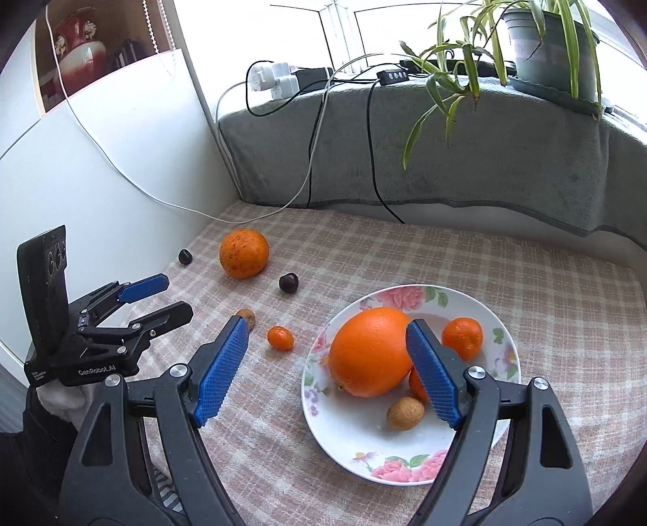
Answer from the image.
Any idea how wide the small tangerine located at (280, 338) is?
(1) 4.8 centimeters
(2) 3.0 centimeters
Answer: 2
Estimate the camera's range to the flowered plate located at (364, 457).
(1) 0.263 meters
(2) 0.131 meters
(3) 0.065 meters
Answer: 2
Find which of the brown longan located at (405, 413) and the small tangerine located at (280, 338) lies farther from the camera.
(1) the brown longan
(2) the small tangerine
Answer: 2
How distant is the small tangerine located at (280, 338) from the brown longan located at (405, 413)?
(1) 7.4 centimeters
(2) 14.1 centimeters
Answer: 2
